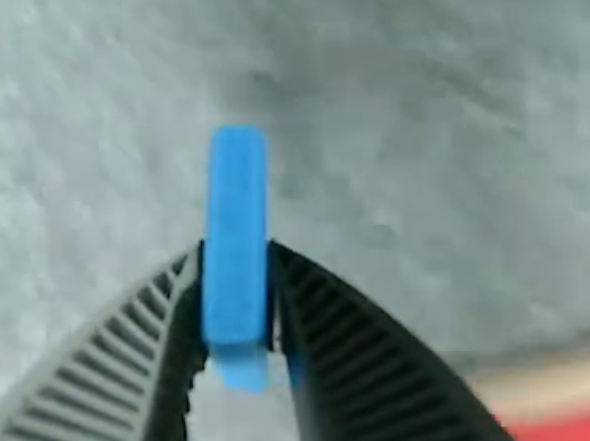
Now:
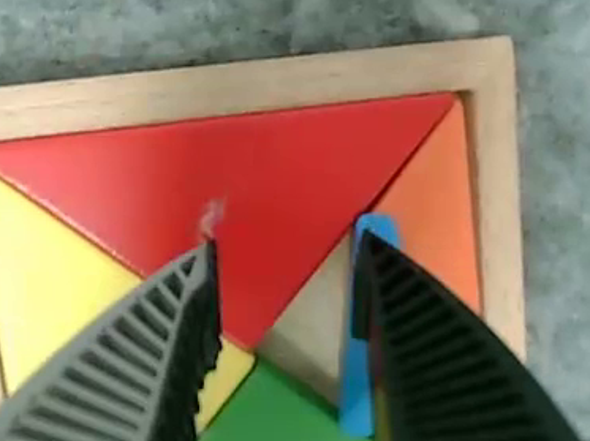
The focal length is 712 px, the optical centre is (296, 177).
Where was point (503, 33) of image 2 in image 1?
out of view
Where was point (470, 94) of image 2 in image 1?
out of view
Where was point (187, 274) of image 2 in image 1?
on the gripper
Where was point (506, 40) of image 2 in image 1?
out of view
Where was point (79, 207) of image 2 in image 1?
out of view
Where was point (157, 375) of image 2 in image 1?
on the gripper
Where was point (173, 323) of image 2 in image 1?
on the gripper
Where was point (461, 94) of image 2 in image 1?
out of view
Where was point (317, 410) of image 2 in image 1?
out of view
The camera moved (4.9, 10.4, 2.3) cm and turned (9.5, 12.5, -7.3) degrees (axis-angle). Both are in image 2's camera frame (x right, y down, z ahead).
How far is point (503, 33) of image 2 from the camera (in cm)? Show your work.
Same point in image 1: out of view, so can't triangulate
Estimated depth ≈ 16.3 cm
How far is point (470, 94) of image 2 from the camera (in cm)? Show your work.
Same point in image 1: out of view, so can't triangulate
Estimated depth ≈ 15.5 cm
